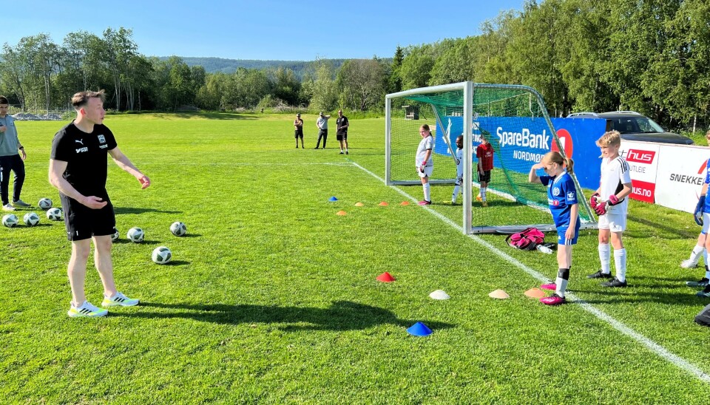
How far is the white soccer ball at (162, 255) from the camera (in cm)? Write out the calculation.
Edges: (151, 255), (172, 255)
Physical span ≈ 26.6 cm
Span in the image = 172 - 151 = 21 px
Focal length ≈ 480 px
Distance from the camera = focal length * physical span / span in the image = 480 * 26.6 / 21 = 608.0 cm
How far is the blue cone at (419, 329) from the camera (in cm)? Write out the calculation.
Edges: (406, 331), (432, 331)
Physical span ≈ 23.0 cm
Span in the image = 432 - 406 = 26 px
Distance from the camera = focal length * physical span / span in the image = 480 * 23.0 / 26 = 424.6 cm
